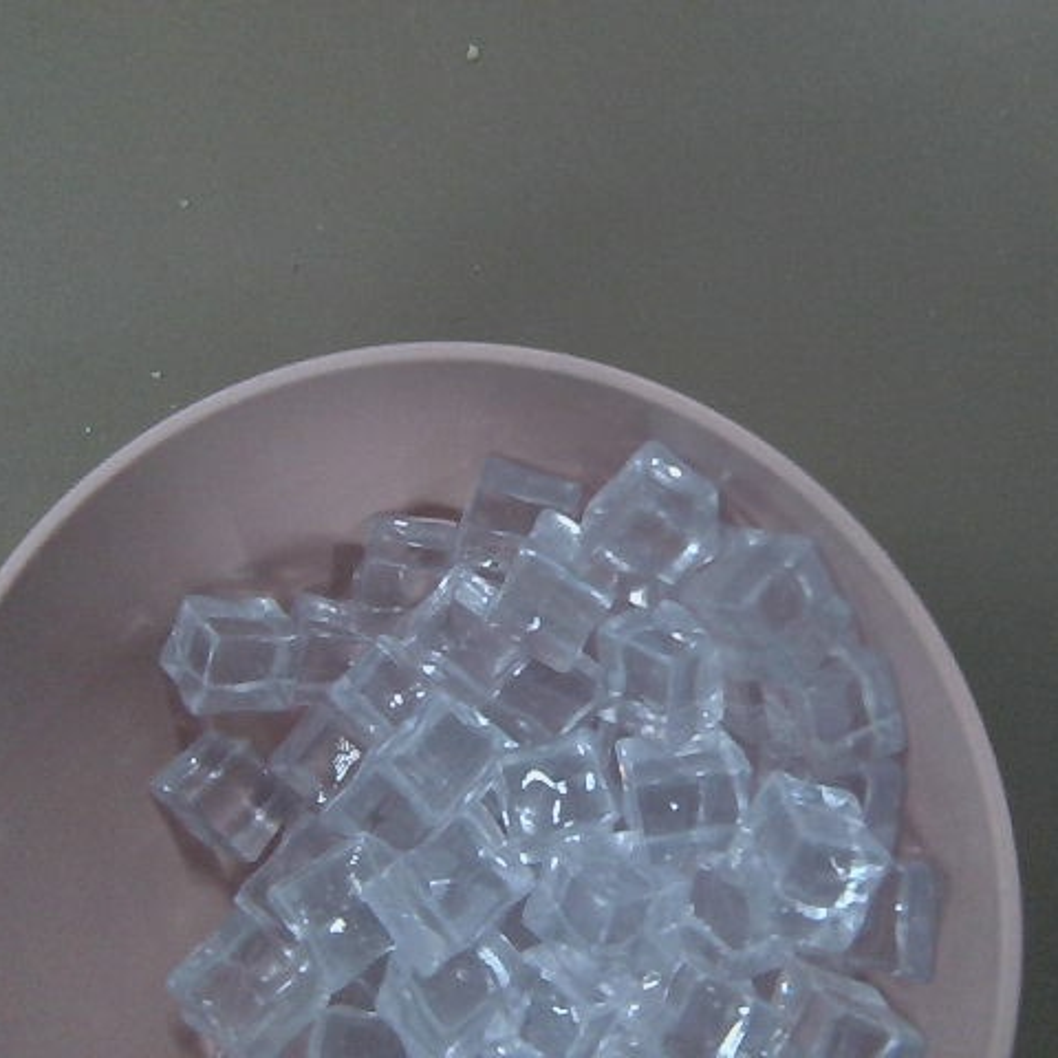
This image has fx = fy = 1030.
### How much distance separates the camera from the ice at (217, 787)?
Options: 10.9cm | 23.2cm
23.2cm

### How wide is the ice at (217, 787) from the gripper's point of view?
2.8cm.

